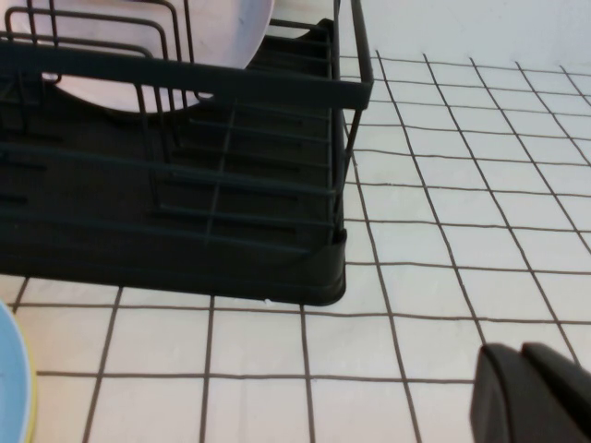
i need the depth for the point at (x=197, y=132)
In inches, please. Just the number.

16.2

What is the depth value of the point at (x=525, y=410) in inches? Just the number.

3.4

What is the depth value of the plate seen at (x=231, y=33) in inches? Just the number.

15.5

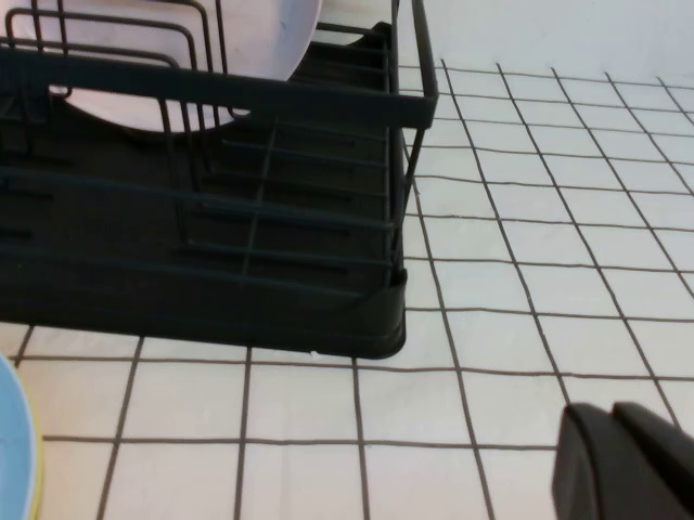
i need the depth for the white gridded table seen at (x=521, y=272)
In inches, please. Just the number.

15.4

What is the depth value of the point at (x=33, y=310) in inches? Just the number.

12.4

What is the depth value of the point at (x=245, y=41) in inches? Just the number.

15.7

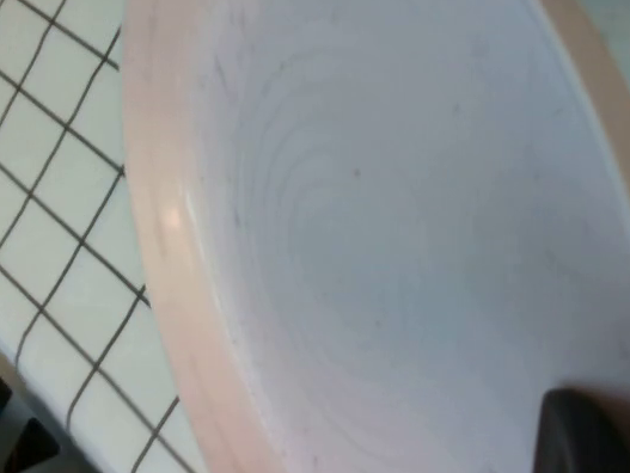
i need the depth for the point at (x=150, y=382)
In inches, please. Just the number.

15.3

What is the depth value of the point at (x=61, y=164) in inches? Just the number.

17.3

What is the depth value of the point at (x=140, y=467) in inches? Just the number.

15.2

